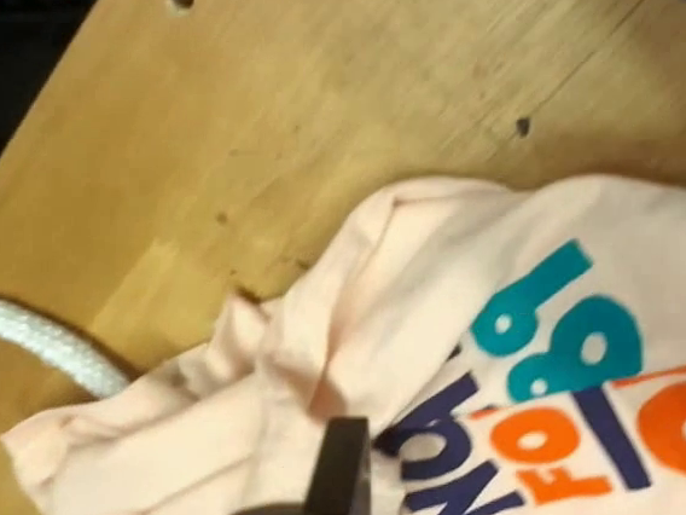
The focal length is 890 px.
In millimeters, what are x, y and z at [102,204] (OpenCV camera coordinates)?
(-96, -20, 374)

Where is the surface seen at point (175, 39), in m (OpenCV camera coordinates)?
(-0.060, -0.078, 0.338)

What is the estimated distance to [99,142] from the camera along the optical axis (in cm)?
36.3

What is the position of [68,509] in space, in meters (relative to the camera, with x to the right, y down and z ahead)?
(-0.119, 0.111, 0.396)

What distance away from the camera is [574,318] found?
28.8 centimetres

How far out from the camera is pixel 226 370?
0.37 meters

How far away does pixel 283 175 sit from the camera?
0.35m

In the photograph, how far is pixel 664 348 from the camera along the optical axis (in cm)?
26.6

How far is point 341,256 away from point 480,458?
0.322 feet

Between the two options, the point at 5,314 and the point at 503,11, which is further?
the point at 5,314

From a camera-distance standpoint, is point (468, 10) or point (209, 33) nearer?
point (468, 10)

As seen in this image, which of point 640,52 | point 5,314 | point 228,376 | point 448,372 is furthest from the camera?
point 5,314

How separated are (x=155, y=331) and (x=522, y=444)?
0.16m

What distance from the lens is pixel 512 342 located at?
0.31 meters

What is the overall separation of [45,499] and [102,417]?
2.46 inches

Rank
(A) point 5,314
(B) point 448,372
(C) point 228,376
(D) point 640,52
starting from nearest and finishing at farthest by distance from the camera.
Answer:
(D) point 640,52
(B) point 448,372
(C) point 228,376
(A) point 5,314

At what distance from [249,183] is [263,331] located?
0.194ft

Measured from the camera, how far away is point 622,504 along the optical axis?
1.097ft

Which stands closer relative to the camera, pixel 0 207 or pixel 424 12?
pixel 424 12

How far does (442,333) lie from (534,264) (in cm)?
4.2

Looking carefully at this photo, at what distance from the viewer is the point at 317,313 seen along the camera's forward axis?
1.097 feet

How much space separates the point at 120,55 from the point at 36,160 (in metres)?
0.06

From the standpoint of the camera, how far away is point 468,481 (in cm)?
35.0
